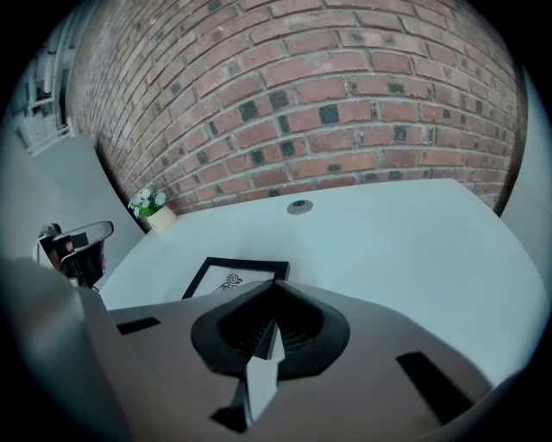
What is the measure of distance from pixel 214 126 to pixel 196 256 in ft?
1.097

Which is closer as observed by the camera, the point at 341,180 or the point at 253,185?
the point at 341,180

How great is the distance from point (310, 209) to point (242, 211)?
185mm

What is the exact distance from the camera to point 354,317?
52mm

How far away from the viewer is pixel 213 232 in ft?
1.034

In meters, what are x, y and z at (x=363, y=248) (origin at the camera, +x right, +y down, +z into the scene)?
(0.124, 0.041, 0.164)

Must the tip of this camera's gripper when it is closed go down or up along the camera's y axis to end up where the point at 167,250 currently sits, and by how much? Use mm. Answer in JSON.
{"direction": "down", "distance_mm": 41}

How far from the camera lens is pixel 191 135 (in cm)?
31.1

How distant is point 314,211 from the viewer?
26.0cm

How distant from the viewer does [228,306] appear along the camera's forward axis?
6.6cm

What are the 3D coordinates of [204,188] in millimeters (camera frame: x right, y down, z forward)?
(-255, -109, 426)

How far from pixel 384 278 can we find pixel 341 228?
0.102m

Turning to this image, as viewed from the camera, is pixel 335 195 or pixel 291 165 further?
pixel 291 165

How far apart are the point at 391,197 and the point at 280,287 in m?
0.284

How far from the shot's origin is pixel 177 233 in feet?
1.253

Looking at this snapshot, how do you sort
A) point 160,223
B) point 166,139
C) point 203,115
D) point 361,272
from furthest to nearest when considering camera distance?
point 160,223, point 166,139, point 203,115, point 361,272

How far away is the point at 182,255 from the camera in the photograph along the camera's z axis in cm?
27.5

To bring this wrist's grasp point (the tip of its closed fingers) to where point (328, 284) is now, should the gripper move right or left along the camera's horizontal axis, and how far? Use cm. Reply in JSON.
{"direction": "right", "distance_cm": 7.0}

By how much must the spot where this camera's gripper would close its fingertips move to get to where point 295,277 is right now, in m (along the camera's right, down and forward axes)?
(0.032, 0.025, 0.057)

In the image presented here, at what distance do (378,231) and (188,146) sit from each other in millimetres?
527

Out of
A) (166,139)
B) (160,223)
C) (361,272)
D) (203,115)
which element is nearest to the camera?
(361,272)

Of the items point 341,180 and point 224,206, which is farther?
point 224,206

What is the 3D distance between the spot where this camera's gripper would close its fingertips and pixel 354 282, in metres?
0.107

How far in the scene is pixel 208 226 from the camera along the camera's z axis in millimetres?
349

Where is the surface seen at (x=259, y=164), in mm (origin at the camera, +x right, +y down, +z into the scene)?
(-47, -150, 340)

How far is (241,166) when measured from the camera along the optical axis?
0.352m

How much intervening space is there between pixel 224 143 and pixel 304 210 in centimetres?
28.0
